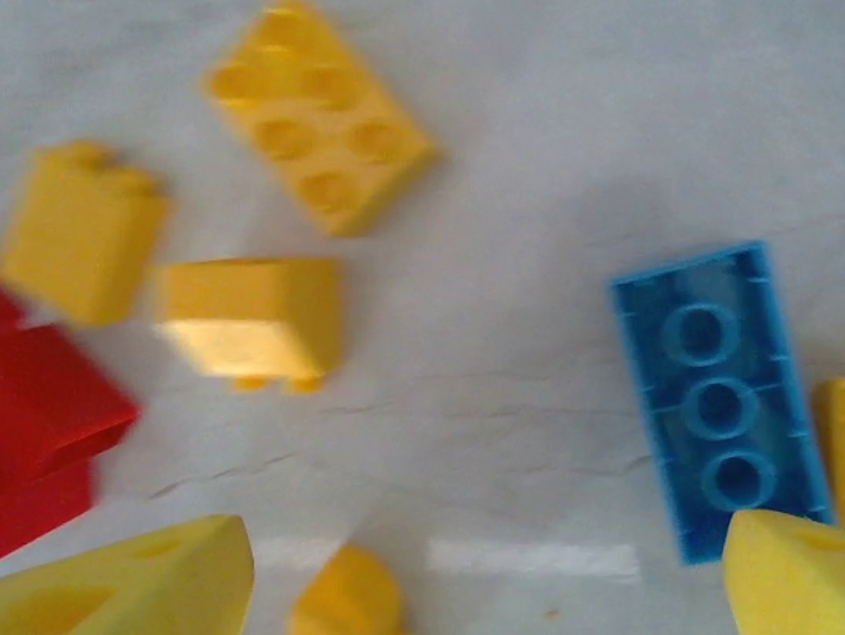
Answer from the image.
Left/right offset of the blue lego located at x=699, y=319 with respect to the end effector?
A) 0.045 m right
B) 0.045 m left
A
Left/right offset of the yellow brick located at x=253, y=320 with respect to the end effector?
A) 0.050 m left
B) 0.050 m right
A
Left/right offset of the yellow lego located at x=293, y=89 with respect to the end effector?
A) 0.042 m right
B) 0.042 m left
B
How far does the TCP still need to travel forward to reach the level of the yellow lego located at x=293, y=89?
A) 0.142 m
B) 0.074 m
B
tcp to the blue lego located at x=699, y=319 along the approach axis, how far
A) 0.047 m
B) 0.024 m
A
